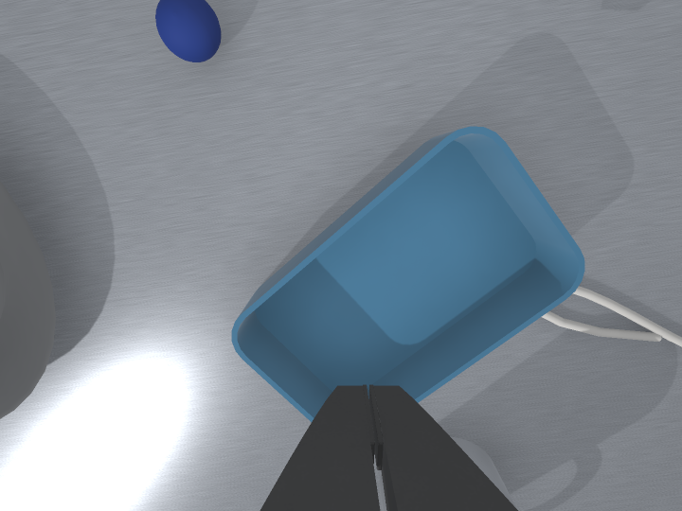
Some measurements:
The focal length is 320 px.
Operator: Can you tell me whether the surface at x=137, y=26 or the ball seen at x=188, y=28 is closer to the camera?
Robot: The ball seen at x=188, y=28 is closer.
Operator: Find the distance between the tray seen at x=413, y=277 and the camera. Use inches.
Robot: Somewhere near 7.9 in.
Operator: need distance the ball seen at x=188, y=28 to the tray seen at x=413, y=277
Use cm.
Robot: My estimate is 17.1 cm.
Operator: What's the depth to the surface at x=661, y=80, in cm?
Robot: Depth: 17.4 cm.
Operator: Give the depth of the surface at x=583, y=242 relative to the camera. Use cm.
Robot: Maybe 19.8 cm.
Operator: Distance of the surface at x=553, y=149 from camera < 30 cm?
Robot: Yes.
